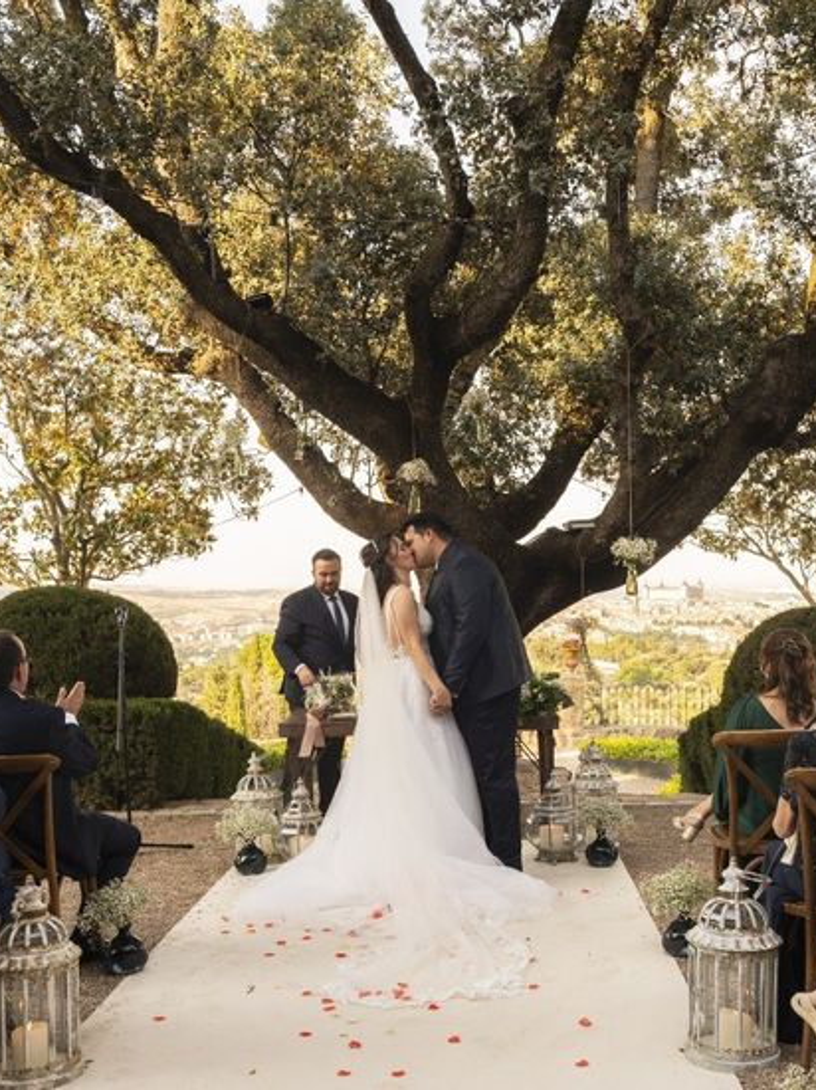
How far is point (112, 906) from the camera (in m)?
5.598
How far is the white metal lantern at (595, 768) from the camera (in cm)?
790.2
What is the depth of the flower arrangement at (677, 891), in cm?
572.7
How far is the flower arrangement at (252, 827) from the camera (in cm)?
751.2
